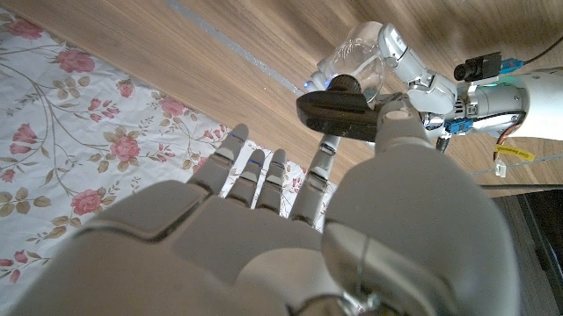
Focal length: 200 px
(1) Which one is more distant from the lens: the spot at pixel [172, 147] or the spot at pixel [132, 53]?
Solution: The spot at pixel [172, 147], I'd say.
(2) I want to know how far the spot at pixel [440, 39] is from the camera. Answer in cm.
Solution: Estimated at 31.3 cm.
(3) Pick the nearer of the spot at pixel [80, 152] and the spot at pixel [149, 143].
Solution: The spot at pixel [80, 152] is the nearer one.
